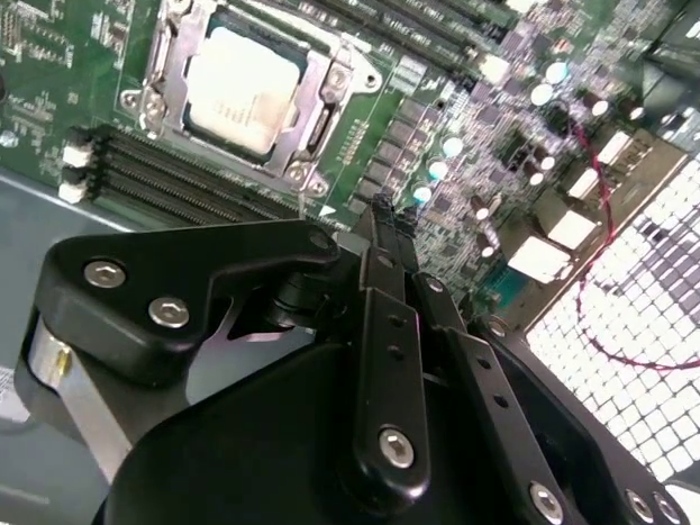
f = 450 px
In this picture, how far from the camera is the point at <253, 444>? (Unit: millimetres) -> About 62 mm
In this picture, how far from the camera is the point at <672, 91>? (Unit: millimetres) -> About 173 mm
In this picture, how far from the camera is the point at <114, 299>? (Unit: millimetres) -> About 68 mm
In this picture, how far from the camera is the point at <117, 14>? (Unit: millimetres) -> About 182 mm
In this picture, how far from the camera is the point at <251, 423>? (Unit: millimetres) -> About 64 mm
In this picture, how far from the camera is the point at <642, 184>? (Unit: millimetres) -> About 178 mm
